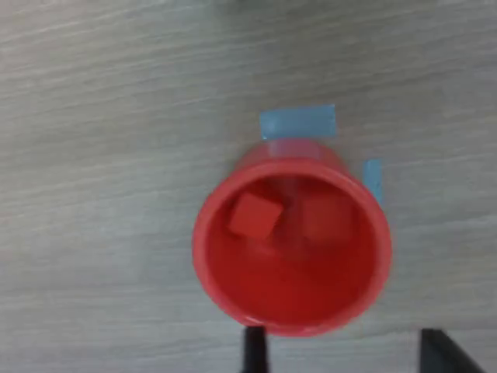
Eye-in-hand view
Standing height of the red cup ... 7.6 cm.
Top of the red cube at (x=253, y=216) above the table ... 2.6 cm.
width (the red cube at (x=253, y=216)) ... 2.5 cm.
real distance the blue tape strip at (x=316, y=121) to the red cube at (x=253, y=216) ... 6.7 cm.
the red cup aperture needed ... 9.6 cm.
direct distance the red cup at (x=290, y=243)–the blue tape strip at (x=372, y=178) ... 6.5 cm.
